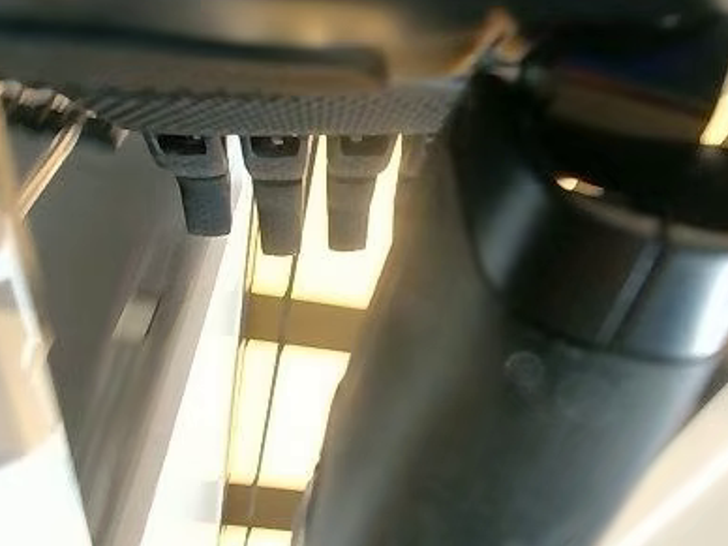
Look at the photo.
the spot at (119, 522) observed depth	12 in.
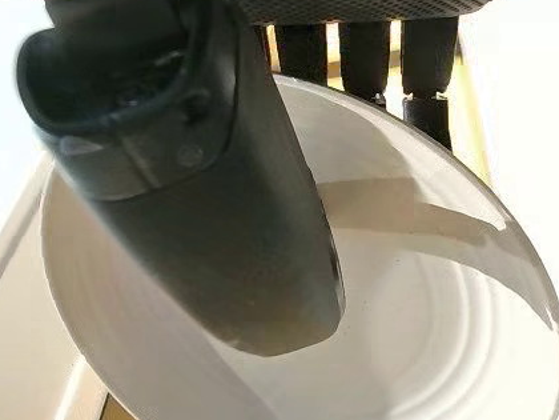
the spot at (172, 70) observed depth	2 in.
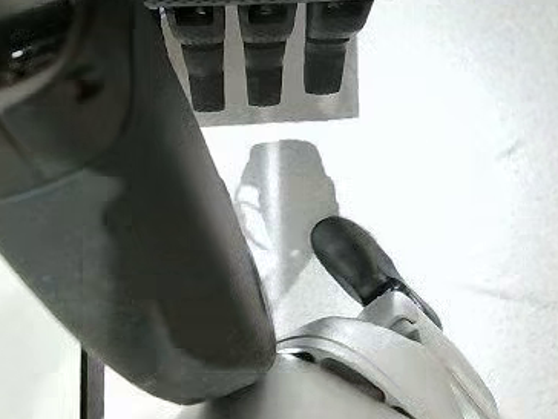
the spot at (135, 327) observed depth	3 in.
